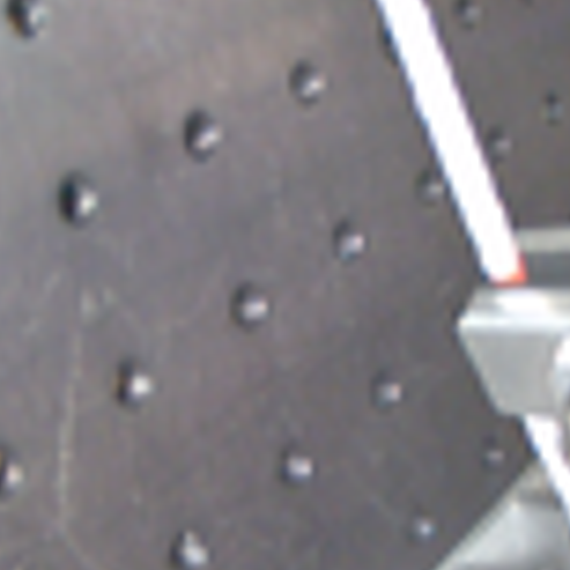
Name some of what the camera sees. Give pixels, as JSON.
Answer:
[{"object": "cable", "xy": [425, 48]}]

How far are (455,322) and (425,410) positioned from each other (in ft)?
0.054

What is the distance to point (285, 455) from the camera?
0.147 meters

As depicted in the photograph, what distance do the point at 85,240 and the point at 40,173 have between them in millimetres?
11

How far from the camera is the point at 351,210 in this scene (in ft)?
0.494

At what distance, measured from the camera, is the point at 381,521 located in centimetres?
15.3

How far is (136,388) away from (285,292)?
0.030m

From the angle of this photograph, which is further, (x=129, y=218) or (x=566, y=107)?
(x=566, y=107)

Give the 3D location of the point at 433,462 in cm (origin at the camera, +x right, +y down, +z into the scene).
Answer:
(3.1, 2.8, 16.1)

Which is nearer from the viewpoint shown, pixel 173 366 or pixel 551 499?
pixel 173 366

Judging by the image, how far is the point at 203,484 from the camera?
131 millimetres

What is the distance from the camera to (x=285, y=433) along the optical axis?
14.1 centimetres

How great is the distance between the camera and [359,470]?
0.150 metres

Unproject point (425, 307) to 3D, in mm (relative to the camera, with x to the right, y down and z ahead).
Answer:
(29, 3, 161)

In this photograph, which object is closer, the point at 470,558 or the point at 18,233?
the point at 18,233

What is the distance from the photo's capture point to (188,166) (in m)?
0.131

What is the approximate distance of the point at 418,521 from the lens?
0.162 meters
